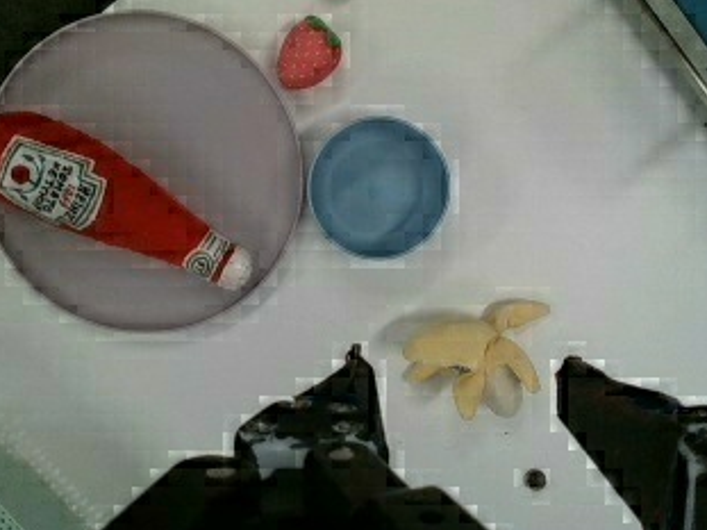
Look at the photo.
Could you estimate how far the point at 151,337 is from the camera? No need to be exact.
~58cm
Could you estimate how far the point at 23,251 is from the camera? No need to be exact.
~56cm
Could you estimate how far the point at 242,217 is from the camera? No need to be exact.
~58cm
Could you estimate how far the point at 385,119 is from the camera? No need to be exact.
~55cm
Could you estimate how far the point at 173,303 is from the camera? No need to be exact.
~59cm
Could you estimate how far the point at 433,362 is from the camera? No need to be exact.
~57cm
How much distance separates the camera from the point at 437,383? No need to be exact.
~59cm
